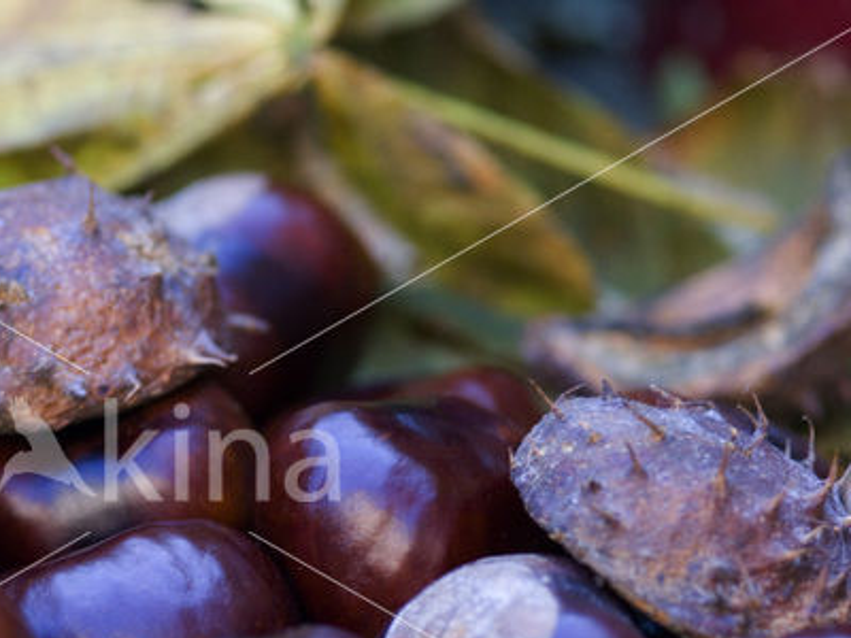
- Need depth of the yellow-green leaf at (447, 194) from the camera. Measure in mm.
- Estimated at 315 mm.
